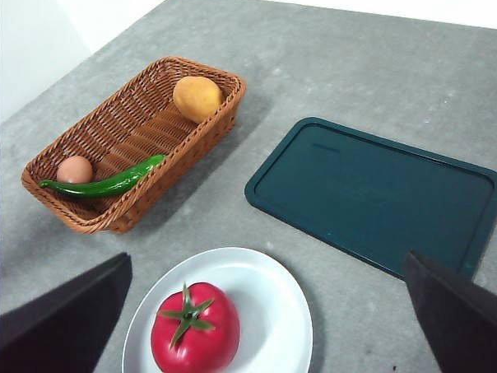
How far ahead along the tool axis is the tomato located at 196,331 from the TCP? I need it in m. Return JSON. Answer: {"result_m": 0.140}
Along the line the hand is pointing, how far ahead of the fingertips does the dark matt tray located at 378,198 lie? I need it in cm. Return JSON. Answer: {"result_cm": 28.0}
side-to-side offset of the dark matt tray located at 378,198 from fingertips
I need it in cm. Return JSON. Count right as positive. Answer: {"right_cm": 12.7}
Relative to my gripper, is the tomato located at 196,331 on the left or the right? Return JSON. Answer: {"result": "left"}
